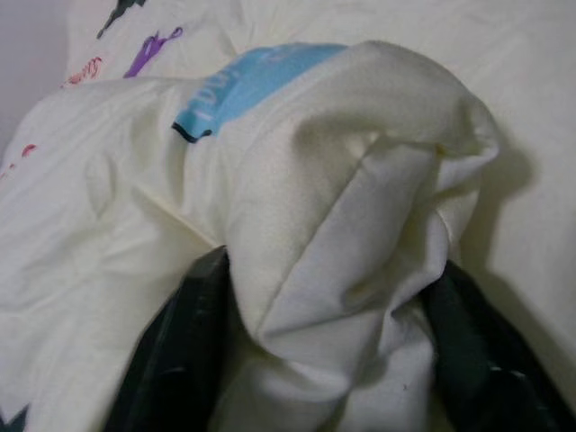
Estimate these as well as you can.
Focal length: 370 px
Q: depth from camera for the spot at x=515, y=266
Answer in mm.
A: 106
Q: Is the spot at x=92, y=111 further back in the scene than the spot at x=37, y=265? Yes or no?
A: yes
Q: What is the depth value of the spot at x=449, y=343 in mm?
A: 76
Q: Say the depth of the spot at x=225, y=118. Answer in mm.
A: 113
